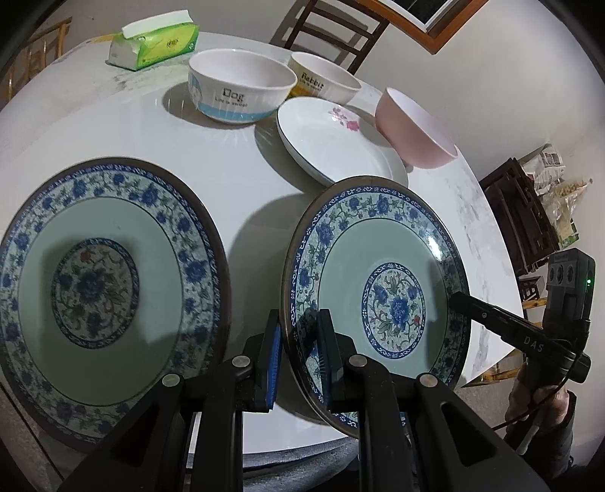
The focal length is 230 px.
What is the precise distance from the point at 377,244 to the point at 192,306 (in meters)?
0.13

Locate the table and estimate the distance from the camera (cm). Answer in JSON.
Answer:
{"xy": [235, 178], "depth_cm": 18.5}

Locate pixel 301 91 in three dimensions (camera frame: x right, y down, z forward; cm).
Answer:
(0.0, -21.8, 25.0)

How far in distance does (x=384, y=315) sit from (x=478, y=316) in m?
0.10

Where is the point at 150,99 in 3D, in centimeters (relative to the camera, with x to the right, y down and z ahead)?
(-17.5, -18.3, 18.1)

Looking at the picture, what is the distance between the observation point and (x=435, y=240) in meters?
0.19

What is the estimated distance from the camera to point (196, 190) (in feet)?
0.54

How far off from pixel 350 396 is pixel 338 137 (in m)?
0.28

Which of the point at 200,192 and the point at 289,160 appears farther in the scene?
the point at 289,160

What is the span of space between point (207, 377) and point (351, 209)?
0.437 ft

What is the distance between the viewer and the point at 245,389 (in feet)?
0.22

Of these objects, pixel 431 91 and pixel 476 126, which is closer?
pixel 431 91

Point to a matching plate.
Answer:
(101, 295)

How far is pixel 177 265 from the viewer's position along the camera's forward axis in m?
0.13

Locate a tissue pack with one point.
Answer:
(155,45)

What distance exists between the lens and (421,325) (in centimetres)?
17.0

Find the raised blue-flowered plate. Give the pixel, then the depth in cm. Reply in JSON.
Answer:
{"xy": [381, 299], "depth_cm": 16.1}

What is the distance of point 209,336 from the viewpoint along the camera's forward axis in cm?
11.5

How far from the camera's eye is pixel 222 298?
12.3cm

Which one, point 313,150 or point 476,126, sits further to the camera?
point 476,126

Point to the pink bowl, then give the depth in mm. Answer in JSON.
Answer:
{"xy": [414, 128], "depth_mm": 234}

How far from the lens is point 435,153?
0.824 ft
